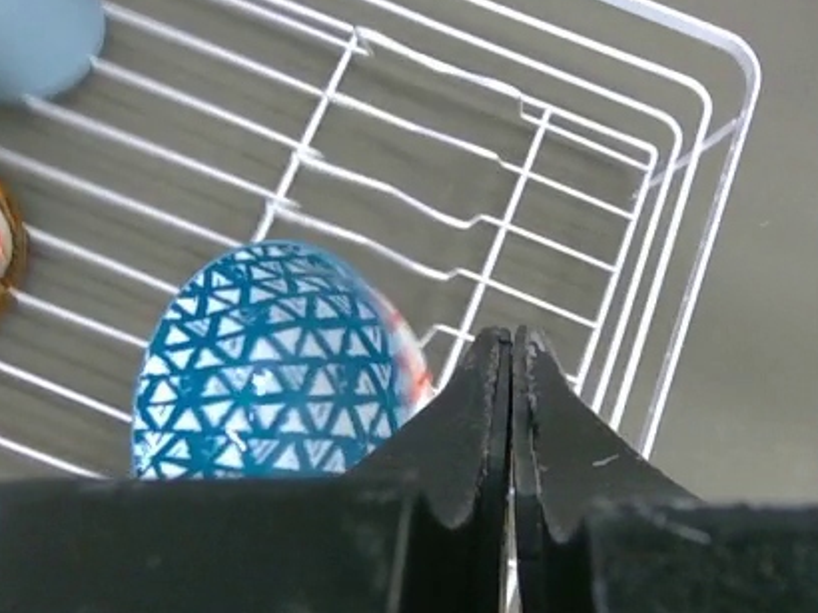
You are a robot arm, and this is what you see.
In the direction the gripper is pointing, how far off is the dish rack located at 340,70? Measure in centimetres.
~26.0 cm

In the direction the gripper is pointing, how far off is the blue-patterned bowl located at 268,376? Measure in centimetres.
~4.5 cm

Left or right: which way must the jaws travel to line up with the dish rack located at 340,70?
left

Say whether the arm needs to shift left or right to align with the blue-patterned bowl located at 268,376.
left

